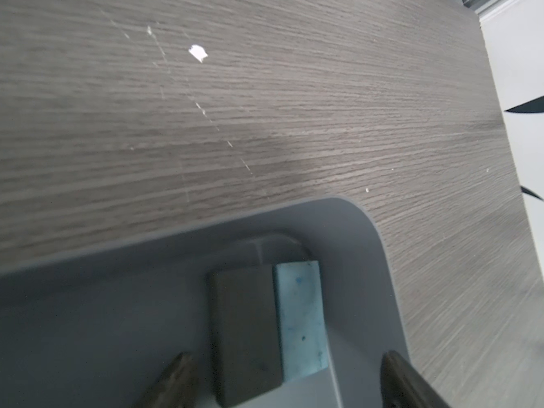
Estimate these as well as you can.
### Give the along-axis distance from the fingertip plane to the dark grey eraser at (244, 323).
1.0 centimetres

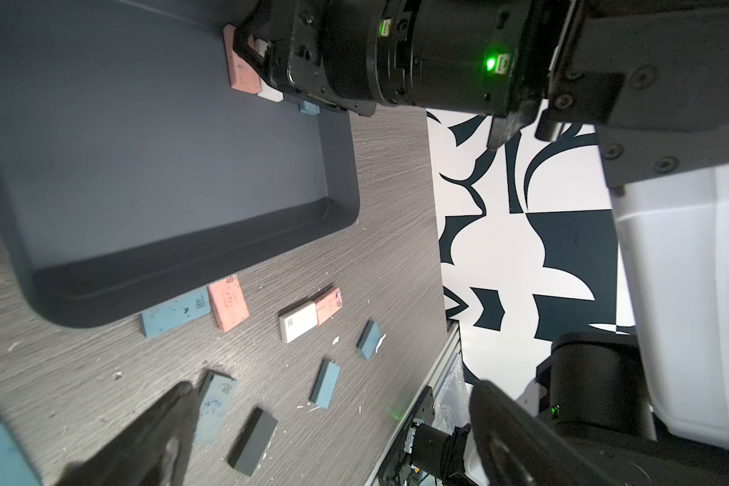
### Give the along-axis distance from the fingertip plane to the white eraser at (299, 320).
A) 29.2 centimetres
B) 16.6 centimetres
B

